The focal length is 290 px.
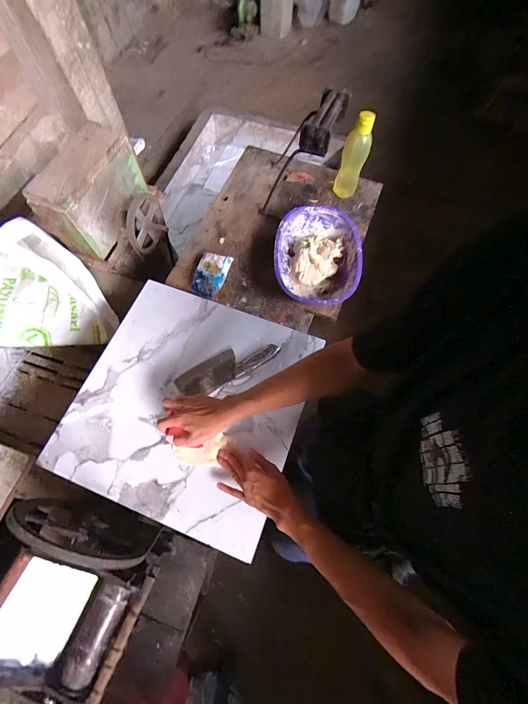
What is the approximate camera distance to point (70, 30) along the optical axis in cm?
126.0

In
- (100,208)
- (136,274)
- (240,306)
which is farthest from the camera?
(136,274)

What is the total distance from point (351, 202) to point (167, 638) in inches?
49.80

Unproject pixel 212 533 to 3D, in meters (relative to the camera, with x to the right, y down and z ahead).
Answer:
(-0.101, 0.359, 0.575)

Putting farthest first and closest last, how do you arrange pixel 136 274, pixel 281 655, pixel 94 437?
pixel 281 655, pixel 136 274, pixel 94 437

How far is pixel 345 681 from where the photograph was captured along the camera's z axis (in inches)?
46.60

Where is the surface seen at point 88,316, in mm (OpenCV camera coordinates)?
(-613, -123, 1015)

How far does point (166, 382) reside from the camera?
0.681 m

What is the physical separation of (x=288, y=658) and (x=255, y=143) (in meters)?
3.069

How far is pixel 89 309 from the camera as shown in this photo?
1003 mm

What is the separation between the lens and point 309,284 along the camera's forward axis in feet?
2.551

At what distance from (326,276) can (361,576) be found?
2.109 feet

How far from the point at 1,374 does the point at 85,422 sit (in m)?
0.726

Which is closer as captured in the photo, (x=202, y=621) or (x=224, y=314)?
(x=224, y=314)

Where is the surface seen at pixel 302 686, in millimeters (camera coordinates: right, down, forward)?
(153, 1332, 1157)

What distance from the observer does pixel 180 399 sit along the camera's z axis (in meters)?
0.575

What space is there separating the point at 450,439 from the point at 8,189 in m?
1.895

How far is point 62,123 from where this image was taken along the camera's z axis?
1.506 meters

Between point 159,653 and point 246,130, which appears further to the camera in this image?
point 246,130

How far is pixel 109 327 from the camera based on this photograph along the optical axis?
1042 millimetres

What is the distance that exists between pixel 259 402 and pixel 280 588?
1316 mm

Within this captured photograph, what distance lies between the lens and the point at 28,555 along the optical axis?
489mm
